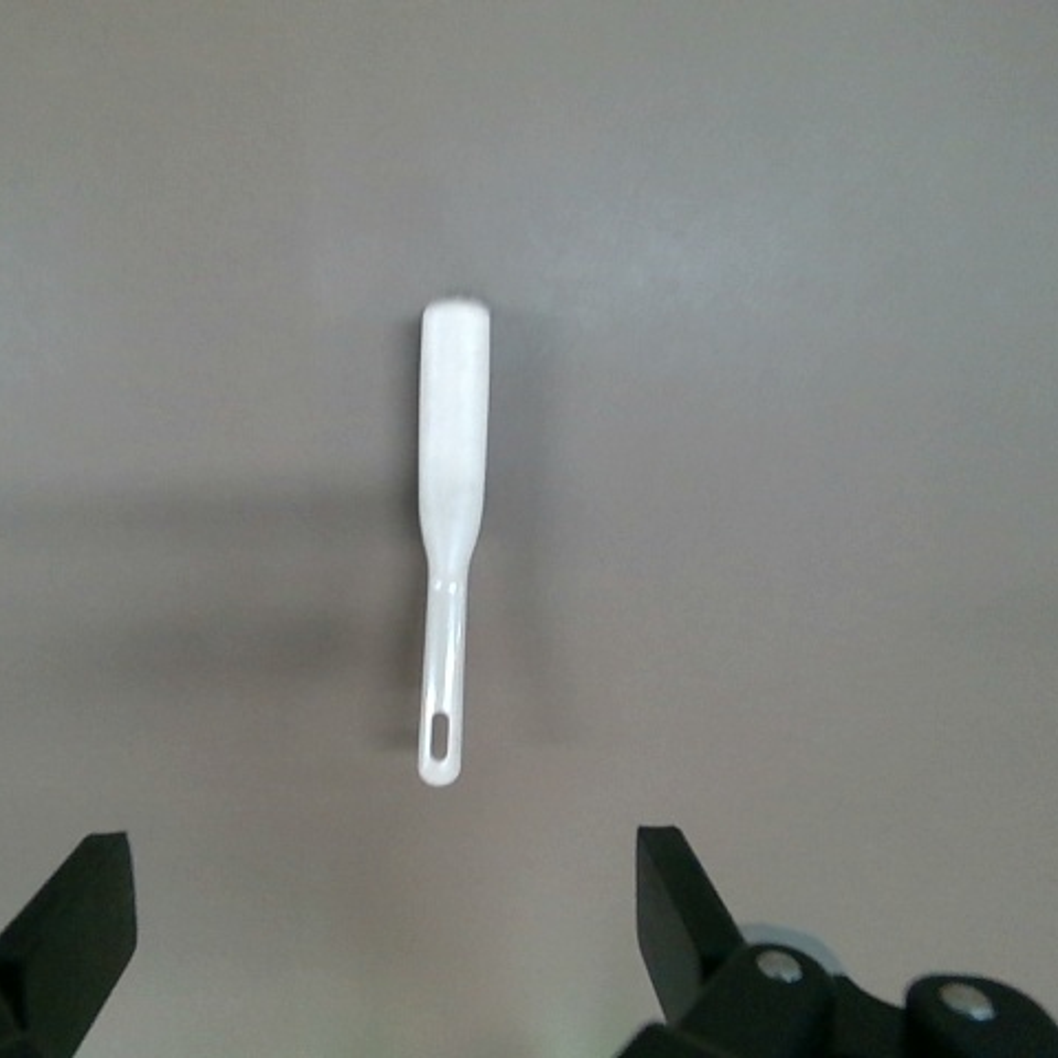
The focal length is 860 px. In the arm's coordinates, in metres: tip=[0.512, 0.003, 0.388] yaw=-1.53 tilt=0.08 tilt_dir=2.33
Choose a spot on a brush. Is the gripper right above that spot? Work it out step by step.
Brush: pixel (448, 508)
Spot straight below the gripper: (455, 532)
Gap right in the image ≈ -0.004 m
Gap up in the image ≈ 0.015 m
Image right, in the arm's axes = (cos(yaw), sin(yaw)) = (cos(-1.53), sin(-1.53)) = (0.041, -0.999)
Image up, in the arm's axes = (-sin(yaw), cos(yaw)) = (0.999, 0.041)
Move = gap right × image right + gap up × image up = -0.004 × (0.041, -0.999) + 0.015 × (0.999, 0.041) = (0.015, 0.005) m
Goal = tip + move = (0.512, 0.003) + (0.015, 0.005) = (0.527, 0.008) m
Length of the move = √(0.015² + 0.005²) = 0.016 m
Lined up (within 0.02 m)? 0.016 < 0.02, so yes
